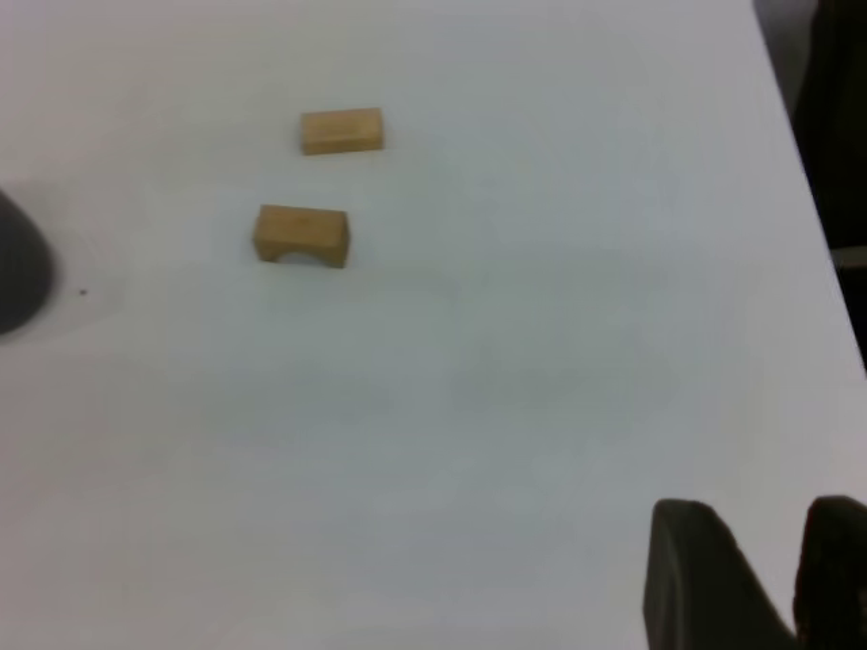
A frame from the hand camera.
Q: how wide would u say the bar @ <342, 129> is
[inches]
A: Maybe 1.3 in.
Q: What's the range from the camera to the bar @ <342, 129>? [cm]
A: That's 61.9 cm.
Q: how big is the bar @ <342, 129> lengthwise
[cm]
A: around 6.1 cm
